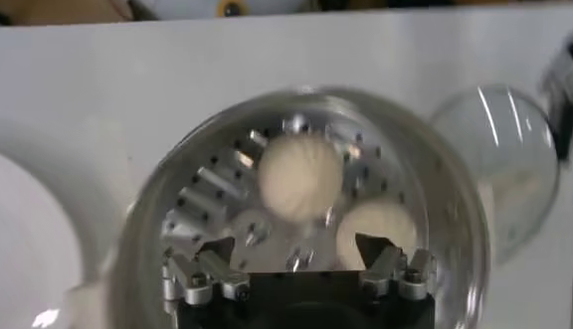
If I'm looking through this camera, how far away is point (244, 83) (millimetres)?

about 428 millimetres

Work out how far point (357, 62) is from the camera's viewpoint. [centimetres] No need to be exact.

about 46 centimetres

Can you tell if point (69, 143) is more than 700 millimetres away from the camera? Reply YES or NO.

NO

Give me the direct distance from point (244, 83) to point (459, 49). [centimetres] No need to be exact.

about 32 centimetres

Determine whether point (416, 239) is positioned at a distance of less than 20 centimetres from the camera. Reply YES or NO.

NO

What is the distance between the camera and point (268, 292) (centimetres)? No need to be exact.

about 15 centimetres

